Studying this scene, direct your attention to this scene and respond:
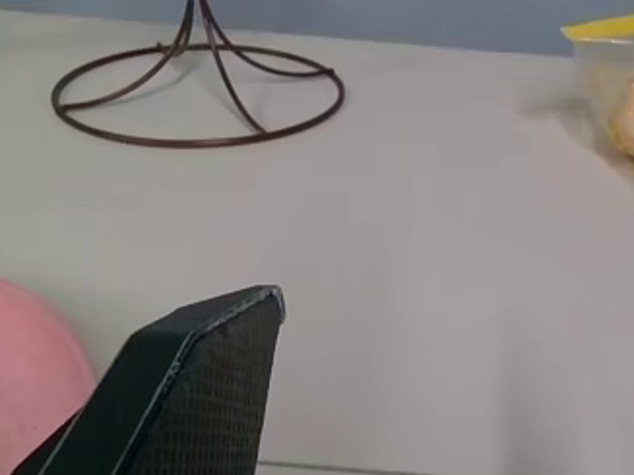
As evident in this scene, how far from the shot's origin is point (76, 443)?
66 millimetres

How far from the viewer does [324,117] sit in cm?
48.2

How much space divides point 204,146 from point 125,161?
0.04 meters

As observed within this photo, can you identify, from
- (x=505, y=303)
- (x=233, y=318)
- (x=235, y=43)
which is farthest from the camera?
(x=235, y=43)

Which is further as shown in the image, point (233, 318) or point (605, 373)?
point (605, 373)

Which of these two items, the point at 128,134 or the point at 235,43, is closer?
the point at 128,134

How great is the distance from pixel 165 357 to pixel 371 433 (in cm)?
17.9

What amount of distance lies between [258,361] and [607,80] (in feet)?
1.28

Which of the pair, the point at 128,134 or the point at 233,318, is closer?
the point at 233,318

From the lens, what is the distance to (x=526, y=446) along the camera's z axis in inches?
9.32

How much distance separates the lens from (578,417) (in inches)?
9.76

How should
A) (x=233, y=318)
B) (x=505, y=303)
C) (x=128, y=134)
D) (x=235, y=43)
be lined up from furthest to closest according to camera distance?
(x=235, y=43)
(x=128, y=134)
(x=505, y=303)
(x=233, y=318)

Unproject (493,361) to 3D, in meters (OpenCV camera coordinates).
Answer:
(0.065, 0.046, 0.275)

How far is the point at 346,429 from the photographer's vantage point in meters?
0.24

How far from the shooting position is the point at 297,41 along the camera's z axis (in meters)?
0.62

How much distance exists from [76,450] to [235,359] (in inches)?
0.93

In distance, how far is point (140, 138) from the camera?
17.53 inches

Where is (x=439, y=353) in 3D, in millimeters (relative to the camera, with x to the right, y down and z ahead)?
(45, 43, 280)

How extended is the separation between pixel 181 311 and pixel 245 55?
50.0 cm

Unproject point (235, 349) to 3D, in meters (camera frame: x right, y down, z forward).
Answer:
(-0.009, 0.012, 0.086)

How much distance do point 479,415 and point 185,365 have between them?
19.4cm

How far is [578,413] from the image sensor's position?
0.820 ft

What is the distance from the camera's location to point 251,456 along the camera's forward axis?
3.55 inches
